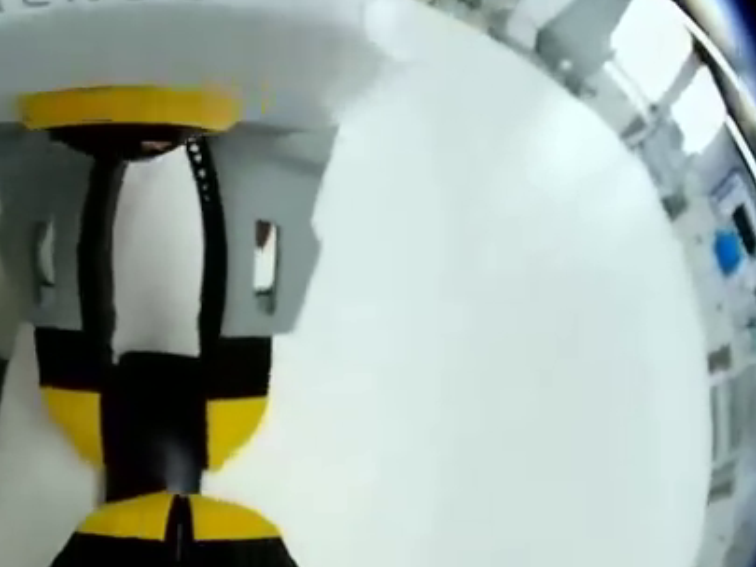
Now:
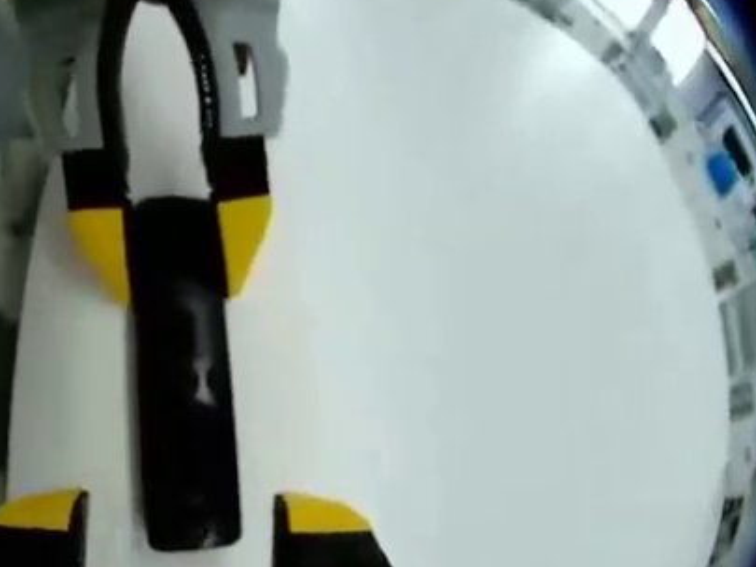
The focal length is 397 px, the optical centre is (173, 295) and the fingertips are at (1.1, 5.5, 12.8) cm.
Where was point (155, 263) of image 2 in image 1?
[134, 418]
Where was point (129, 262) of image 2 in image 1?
[104, 429]
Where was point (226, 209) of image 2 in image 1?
[216, 407]
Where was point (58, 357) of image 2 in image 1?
[26, 499]
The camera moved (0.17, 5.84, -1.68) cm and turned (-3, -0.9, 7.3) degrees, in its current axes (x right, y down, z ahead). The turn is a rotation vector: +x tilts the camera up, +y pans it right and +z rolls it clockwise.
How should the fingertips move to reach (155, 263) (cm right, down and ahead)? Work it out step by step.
In image 1: (134, 418)
Lens distortion: small
Corrected for the turn = (134, 418) rotated by (3, 0.9, -7.3) degrees = (155, 399)
Disparity in y = 399 - 263 = 136 px
Pixels from centre = 399 - 295 = 104 px
Depth = (focal length * move down - pixels from centre * move ahead) / disparity = (397 * 5.84 - 104 * (-1.68)) / 136 = (2318.48 - (-174.72)) / 136 = 2493.2 / 136 = 18.3 cm
Right of the camera = (x - centre x) * depth / focal length = (155 - 173) * 18.3 / 397 = -0.8 cm
Down from the camera = (y - centre y) * depth / focal length = (263 - 295) * 18.3 / 397 = -1.5 cm
From the fingertips = (right, down, depth) - fingertips = (-0.8, -1.5, 18.3) - (1.1, 5.5, 12.8) = (-1.9, -7.0, 5.5) cm
Is that point where the fingertips would close? no
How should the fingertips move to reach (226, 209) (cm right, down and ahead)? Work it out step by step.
In image 1: (216, 407)
Lens distortion: small
Corrected for the turn = (216, 407) rotated by (3, 0.9, -7.3) degrees = (234, 378)
Disparity in y = 378 - 209 = 169 px
Pixels from centre = 378 - 295 = 83 px
Depth = (focal length * move down - pixels from centre * move ahead) / disparity = (397 * 5.84 - 83 * (-1.68)) / 169 = (2318.48 - (-139.44)) / 169 = 2457.92 / 169 = 14.5 cm
Right of the camera = (x - centre x) * depth / focal length = (226 - 173) * 14.5 / 397 = 1.9 cm
Down from the camera = (y - centre y) * depth / focal length = (209 - 295) * 14.5 / 397 = -3.1 cm
From the fingertips = (right, down, depth) - fingertips = (1.9, -3.1, 14.5) - (1.1, 5.5, 12.8) = (0.8, -8.6, 1.7) cm
Is that point where the fingertips would close? no
